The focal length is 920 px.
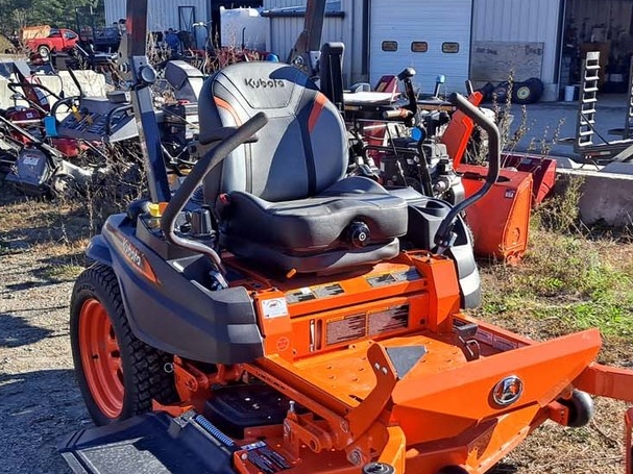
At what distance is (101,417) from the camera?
13.6 ft

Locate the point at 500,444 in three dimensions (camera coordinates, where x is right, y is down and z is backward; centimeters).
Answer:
(66, 74, -324)

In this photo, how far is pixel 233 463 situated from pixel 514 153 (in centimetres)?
570

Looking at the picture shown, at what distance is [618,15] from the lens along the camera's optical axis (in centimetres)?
2351

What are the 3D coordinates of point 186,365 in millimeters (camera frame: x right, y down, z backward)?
(-527, 520, -3704)

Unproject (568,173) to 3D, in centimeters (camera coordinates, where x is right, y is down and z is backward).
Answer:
(213, -53, -780)

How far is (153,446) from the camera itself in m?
3.19

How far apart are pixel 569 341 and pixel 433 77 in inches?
762

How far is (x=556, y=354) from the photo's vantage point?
2.95 meters

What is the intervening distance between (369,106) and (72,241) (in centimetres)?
405

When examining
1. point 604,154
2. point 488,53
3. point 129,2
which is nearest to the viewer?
point 129,2

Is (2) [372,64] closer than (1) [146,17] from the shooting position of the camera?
No

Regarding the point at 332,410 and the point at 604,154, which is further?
the point at 604,154

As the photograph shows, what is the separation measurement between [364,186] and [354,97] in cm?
57

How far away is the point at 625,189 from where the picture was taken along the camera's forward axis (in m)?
7.55

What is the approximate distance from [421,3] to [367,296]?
19244 mm

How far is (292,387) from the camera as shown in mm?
3175

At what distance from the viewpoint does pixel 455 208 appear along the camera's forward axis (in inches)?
151

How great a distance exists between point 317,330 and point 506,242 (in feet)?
11.1

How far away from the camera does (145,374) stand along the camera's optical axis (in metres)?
3.74

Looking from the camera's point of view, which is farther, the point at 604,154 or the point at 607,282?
the point at 604,154

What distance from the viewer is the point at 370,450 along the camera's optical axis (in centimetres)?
281

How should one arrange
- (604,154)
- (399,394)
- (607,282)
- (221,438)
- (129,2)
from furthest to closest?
(604,154) > (607,282) > (129,2) > (221,438) > (399,394)
